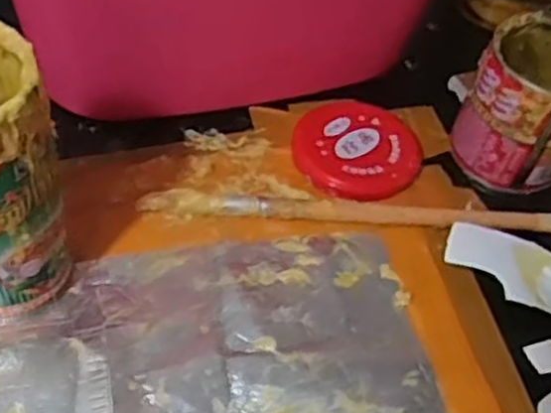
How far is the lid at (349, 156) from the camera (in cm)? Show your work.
Opposite edges: (291, 150), (422, 150)
Actual size ≈ 7.3 cm
Size in the image = 422 - 291 = 131 px
Focal length ≈ 730 px
Depth = focal length × actual size / size in the image = 730 × 7.3 / 131 = 40.7 cm
